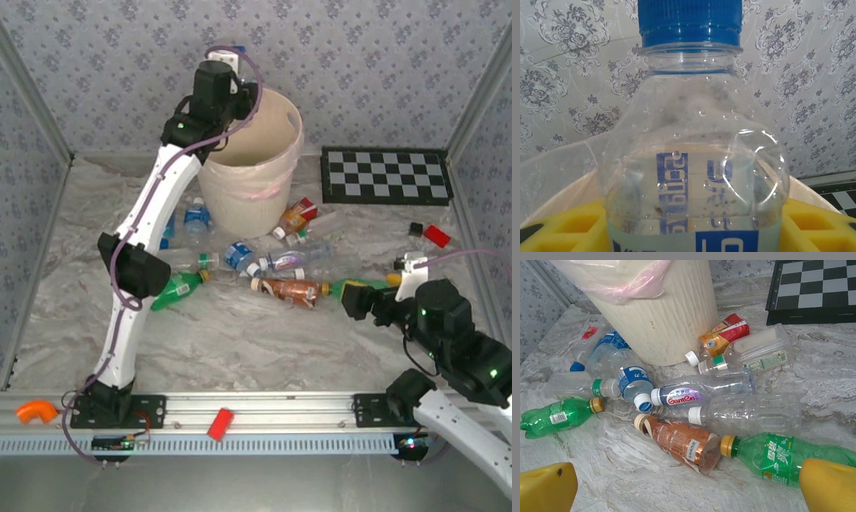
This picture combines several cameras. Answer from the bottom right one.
Input: Could you estimate how far the brown bottle located at (681, 443) is from the camera, in inches?
Output: 12.5 inches
Input: distance camera the spot at (593, 474)
Report lengths in inches.
Output: 16.0 inches
Input: what is distance between the blue-labelled bottle located at (633, 383) and the spot at (641, 509)
Report lengths in inches.
Output: 8.3 inches
